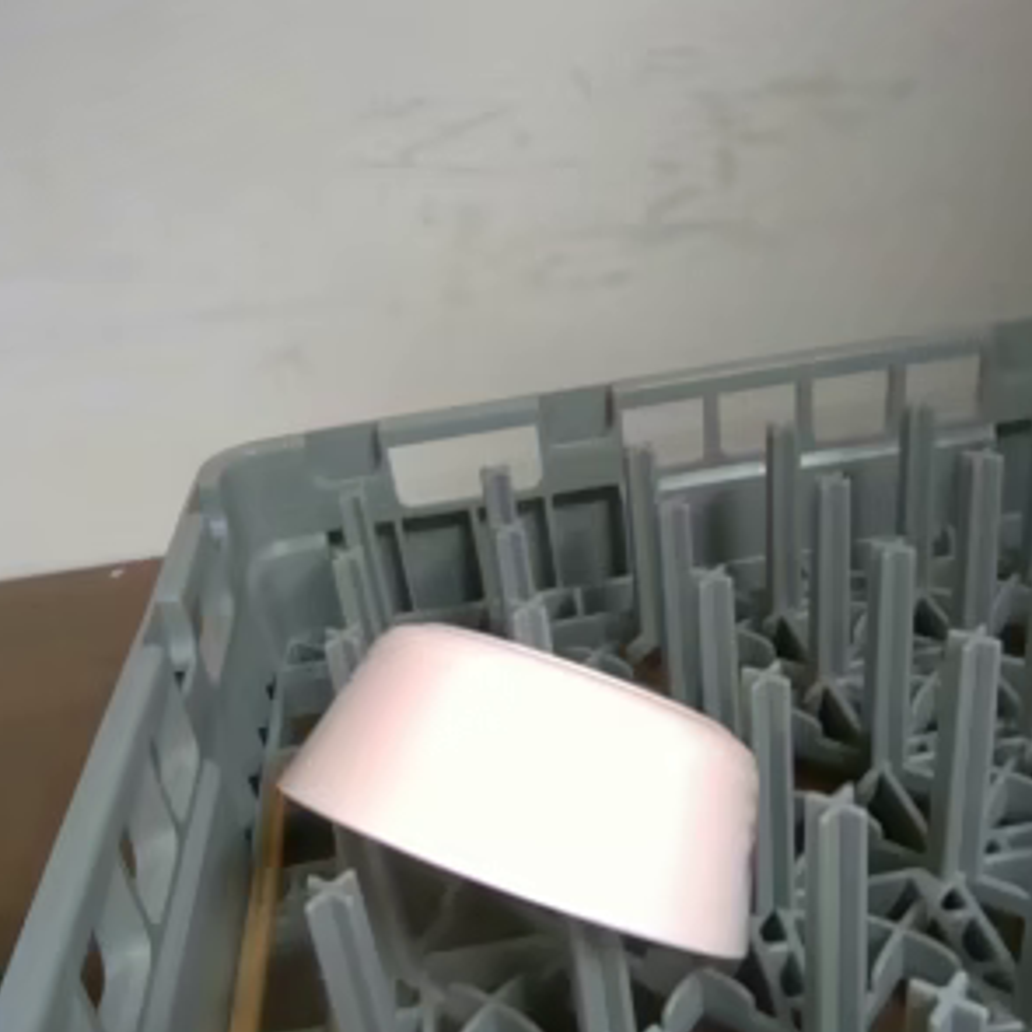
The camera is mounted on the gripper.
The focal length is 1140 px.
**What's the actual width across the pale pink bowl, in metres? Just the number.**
0.050

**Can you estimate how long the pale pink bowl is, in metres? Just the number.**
0.100

